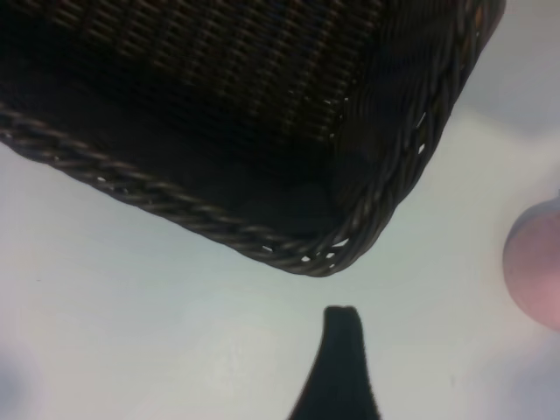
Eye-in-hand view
For this image, determine the depth of the peach seen at x=535, y=272.
(1) 11 cm
(2) 6 cm
(3) 20 cm
(4) 37 cm
(3)
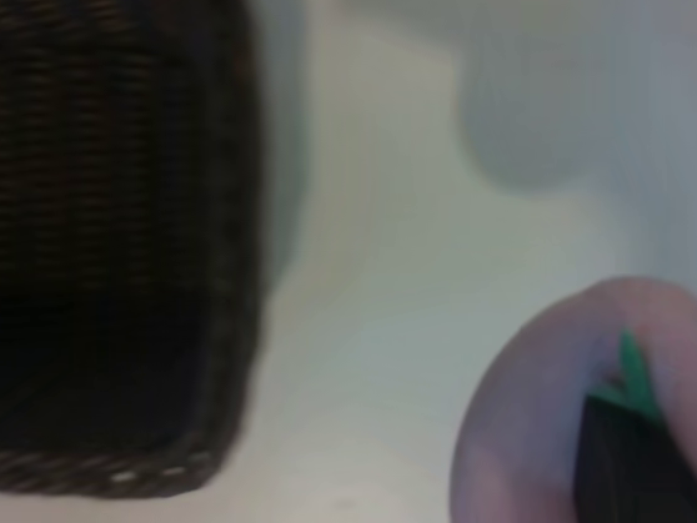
For this image, determine the depth of pixel x=374, y=237.
(1) 8 cm
(2) 4 cm
(3) 14 cm
(4) 25 cm
(4)
